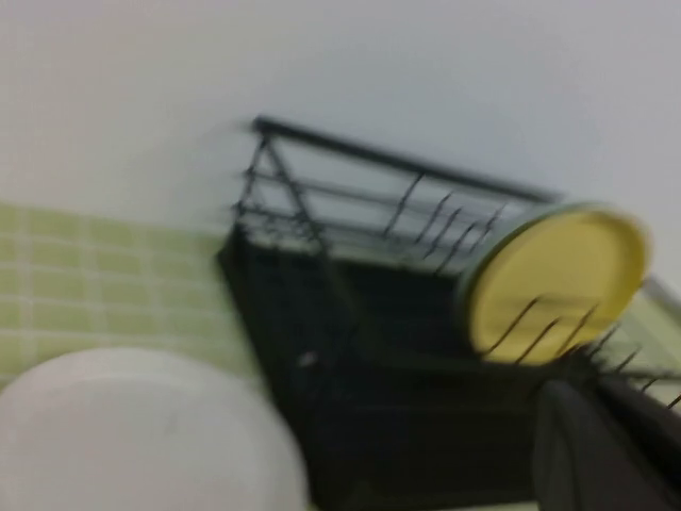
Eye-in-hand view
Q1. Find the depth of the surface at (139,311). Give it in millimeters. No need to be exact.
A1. ~484 millimetres

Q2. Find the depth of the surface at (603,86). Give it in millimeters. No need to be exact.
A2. ~649 millimetres

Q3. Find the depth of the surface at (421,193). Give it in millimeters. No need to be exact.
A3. ~674 millimetres

